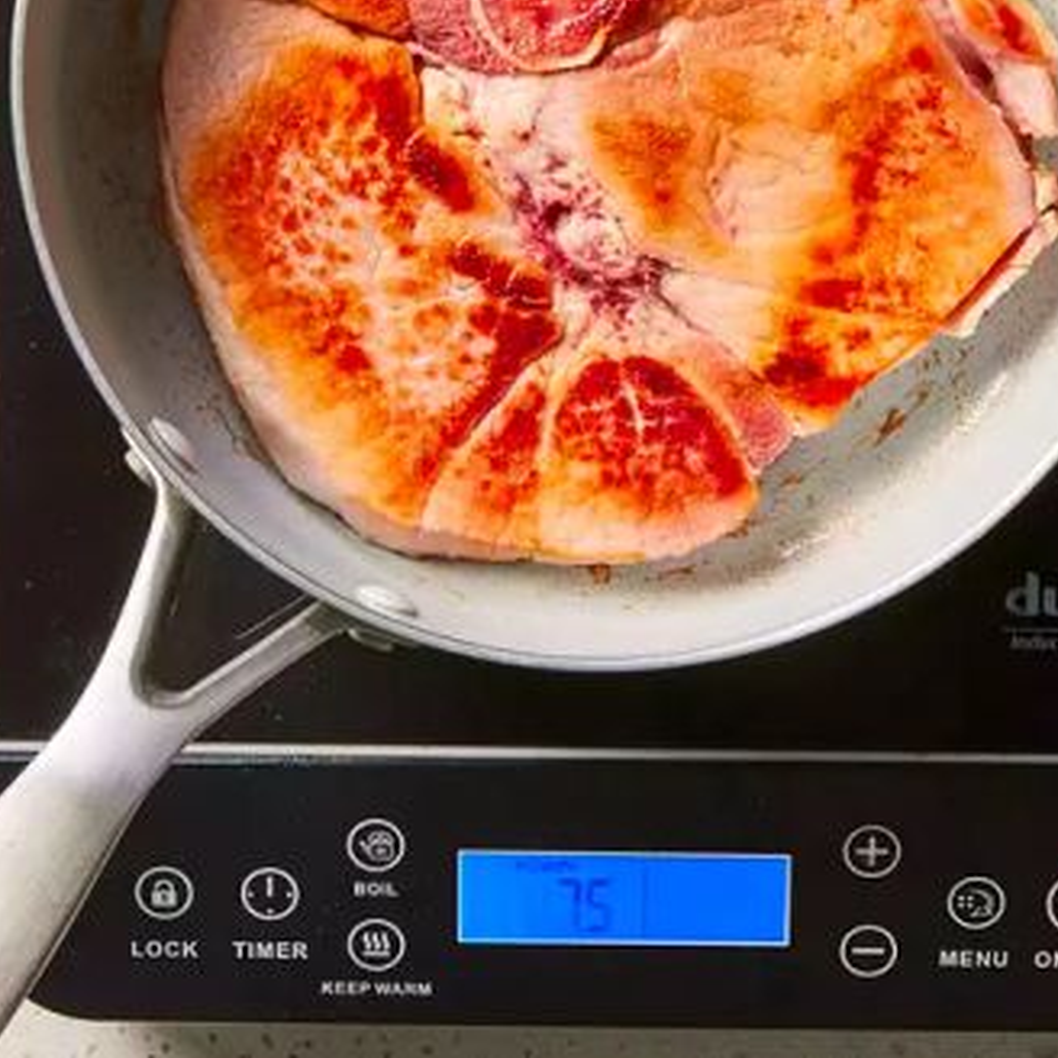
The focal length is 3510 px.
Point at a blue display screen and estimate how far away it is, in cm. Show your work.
Pixel: (624, 901)
Endpoints: (459, 898), (788, 901)
Size in pixels = √((788 − 459)² + (901 − 898)²) = 329 px
True size ≈ 7.5 cm
Depth = focal length × true size ÷ size in pixels = 3510 × 7.5 ÷ 329 = 80.0 cm
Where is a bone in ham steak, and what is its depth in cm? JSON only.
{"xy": [582, 127], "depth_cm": 77.0}
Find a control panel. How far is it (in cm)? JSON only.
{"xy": [678, 888], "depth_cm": 80.1}
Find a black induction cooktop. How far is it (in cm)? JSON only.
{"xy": [859, 727], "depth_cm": 79.7}
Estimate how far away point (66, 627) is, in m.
0.80
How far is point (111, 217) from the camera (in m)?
0.77
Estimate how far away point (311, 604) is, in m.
0.75
